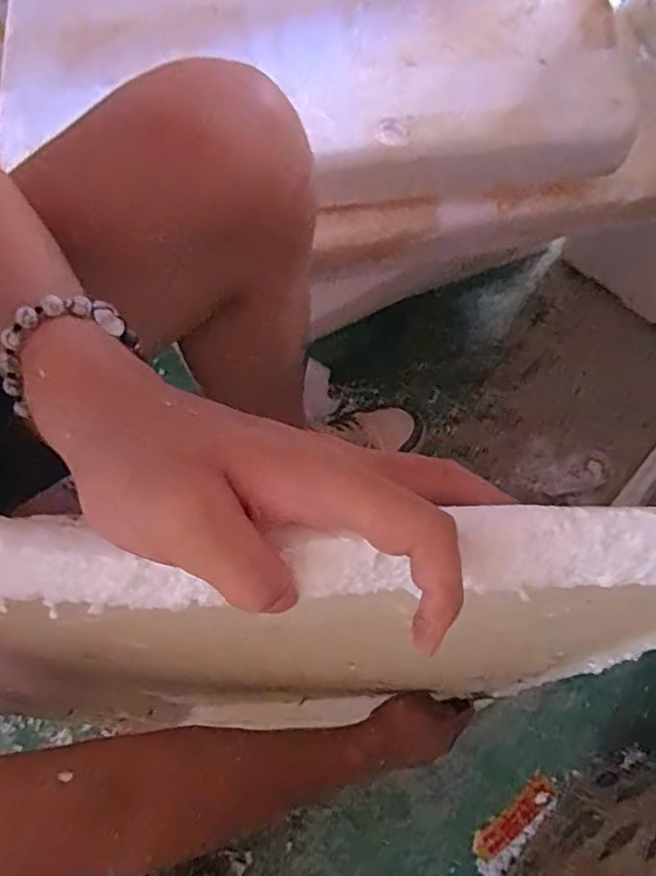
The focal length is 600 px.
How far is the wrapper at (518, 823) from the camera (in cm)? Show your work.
Edges: (475, 856), (551, 782)
True size ≈ 12.7 cm
Apparent size = √((551 − 475)² + (856 − 782)²) = 106 px
Distance = focal length × true size / apparent size = 600 × 12.7 / 106 = 71.9 cm
